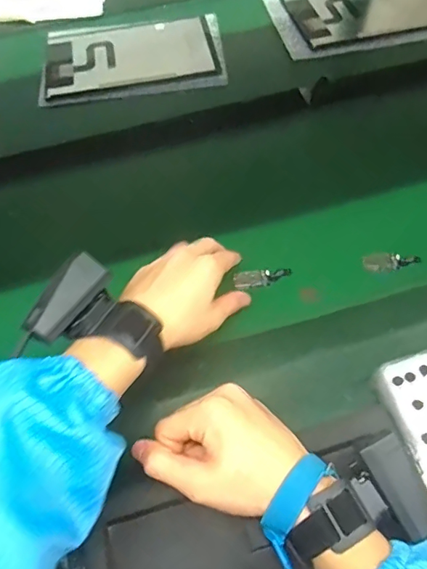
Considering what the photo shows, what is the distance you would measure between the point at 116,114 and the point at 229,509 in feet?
1.867

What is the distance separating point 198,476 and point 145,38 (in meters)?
0.676

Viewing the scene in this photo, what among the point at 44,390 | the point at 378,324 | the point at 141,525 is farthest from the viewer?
the point at 378,324

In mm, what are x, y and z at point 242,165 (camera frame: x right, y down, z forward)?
(37, -152, 631)

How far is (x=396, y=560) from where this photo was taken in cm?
28.7

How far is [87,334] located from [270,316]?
0.188 metres

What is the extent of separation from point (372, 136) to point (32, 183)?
0.443 meters

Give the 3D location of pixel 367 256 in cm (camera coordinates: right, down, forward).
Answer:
(16.3, -2.9, 51.4)

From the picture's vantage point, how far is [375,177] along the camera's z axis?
607 millimetres

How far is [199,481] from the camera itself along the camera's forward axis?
313 mm

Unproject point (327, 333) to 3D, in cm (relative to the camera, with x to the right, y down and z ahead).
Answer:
(10.9, 4.7, 46.0)

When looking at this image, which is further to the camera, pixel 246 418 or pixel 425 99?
pixel 425 99

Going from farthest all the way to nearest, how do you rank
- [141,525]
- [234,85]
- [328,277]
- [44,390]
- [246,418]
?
1. [234,85]
2. [328,277]
3. [141,525]
4. [246,418]
5. [44,390]

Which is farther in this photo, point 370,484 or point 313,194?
point 313,194

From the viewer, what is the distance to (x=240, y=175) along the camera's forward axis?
629mm

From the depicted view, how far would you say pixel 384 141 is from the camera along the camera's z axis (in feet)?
2.040

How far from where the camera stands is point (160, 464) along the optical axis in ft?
1.058

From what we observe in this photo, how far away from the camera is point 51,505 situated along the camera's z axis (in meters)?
0.279

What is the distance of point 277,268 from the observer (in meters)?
0.514

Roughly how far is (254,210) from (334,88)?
0.655 feet

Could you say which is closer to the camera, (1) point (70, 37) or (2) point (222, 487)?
(2) point (222, 487)

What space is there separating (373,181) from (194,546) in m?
0.456

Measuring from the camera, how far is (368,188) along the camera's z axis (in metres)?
0.604
